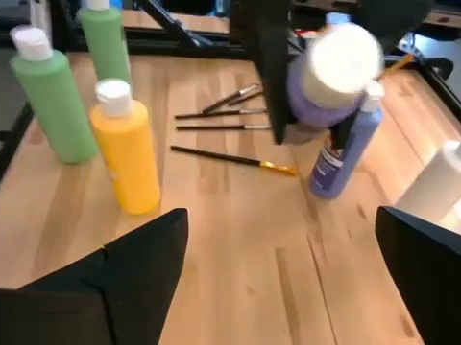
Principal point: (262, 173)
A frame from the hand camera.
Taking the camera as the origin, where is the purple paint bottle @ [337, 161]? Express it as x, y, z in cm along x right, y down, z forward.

(9.0, -1.1, 36.9)

